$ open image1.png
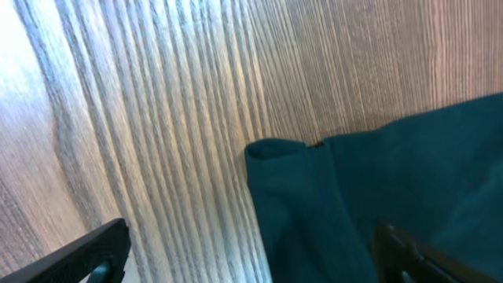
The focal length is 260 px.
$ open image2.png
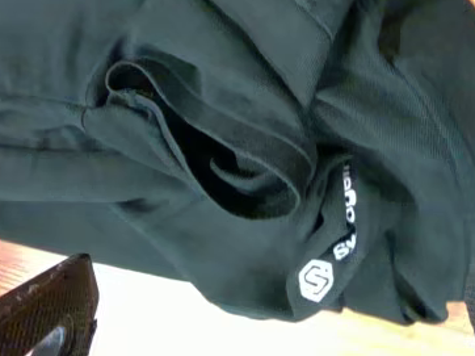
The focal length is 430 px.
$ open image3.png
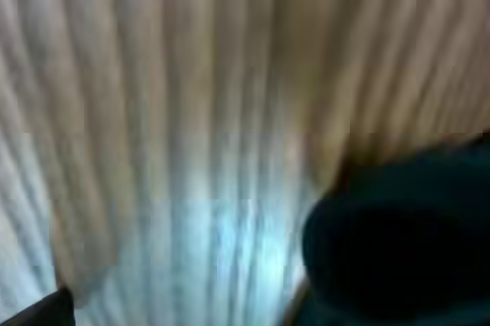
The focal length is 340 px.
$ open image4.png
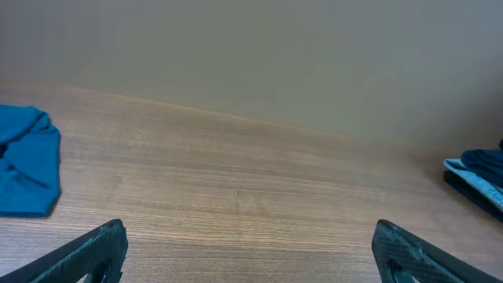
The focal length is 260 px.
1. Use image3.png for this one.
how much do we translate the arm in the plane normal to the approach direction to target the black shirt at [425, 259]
Right 4.7 centimeters, up 2.5 centimeters
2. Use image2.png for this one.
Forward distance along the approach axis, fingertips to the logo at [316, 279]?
7.2 centimeters
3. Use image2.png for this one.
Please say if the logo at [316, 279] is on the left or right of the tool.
Right
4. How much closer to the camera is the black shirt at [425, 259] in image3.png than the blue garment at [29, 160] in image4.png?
24.4 centimeters
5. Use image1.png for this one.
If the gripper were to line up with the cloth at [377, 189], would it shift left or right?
Right
